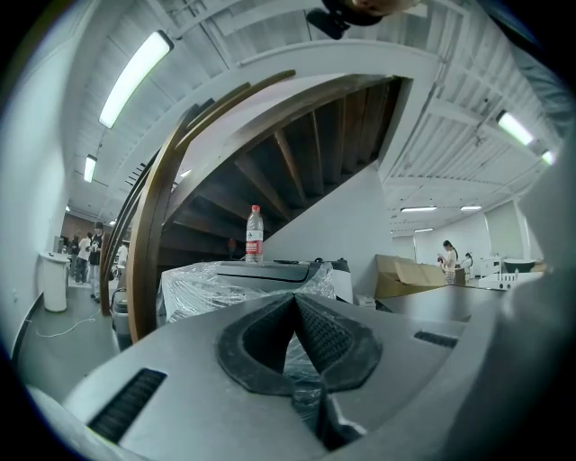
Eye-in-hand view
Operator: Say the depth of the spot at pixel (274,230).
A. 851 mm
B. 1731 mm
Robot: B
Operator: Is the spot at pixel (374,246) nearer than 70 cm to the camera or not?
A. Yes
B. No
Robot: B
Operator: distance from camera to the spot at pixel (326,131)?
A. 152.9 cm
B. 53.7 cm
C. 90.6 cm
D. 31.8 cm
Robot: C
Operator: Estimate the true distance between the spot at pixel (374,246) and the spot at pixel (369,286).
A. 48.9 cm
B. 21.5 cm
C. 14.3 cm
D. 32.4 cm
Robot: A
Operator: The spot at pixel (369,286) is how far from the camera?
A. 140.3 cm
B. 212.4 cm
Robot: A
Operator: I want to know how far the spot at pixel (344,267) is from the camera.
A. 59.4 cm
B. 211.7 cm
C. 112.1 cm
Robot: C
